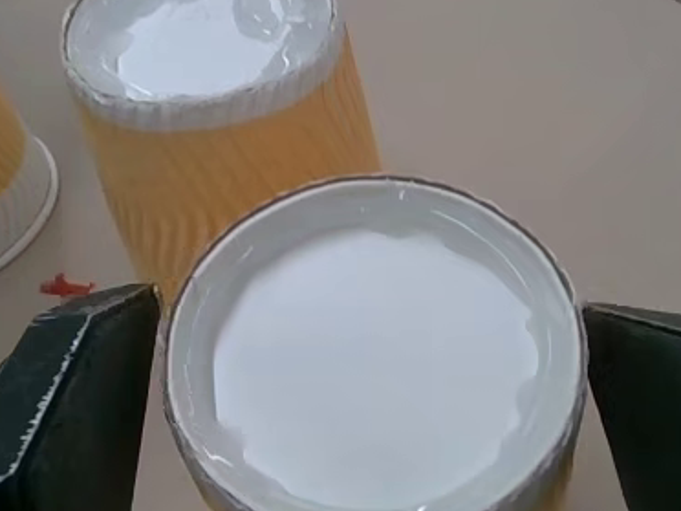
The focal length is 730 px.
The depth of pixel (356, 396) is 89 millimetres.
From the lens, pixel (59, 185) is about 235 millimetres away.
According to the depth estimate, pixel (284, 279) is 101 millimetres from the camera.
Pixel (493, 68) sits 254 millimetres from the camera.
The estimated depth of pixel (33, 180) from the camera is 219 millimetres.
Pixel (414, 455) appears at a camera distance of 84 millimetres.
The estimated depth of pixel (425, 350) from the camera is 92 millimetres.
